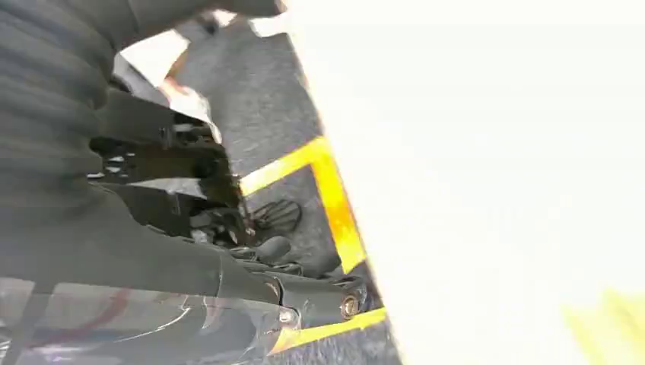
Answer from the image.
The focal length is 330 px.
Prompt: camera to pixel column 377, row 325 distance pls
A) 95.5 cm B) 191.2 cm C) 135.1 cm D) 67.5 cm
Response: D

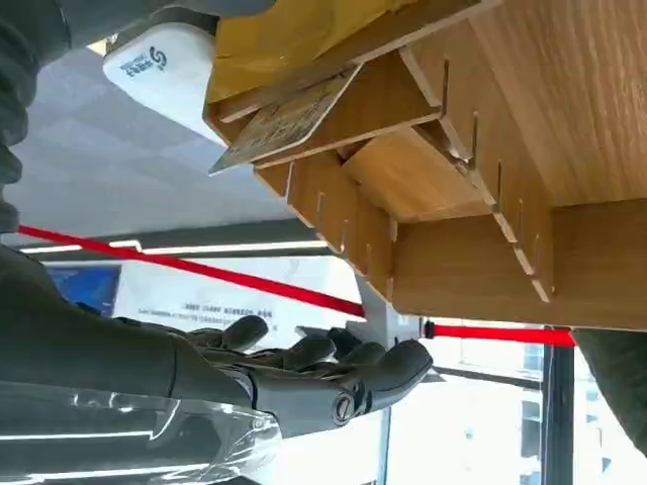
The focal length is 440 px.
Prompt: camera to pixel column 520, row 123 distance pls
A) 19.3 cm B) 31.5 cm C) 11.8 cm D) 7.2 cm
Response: A

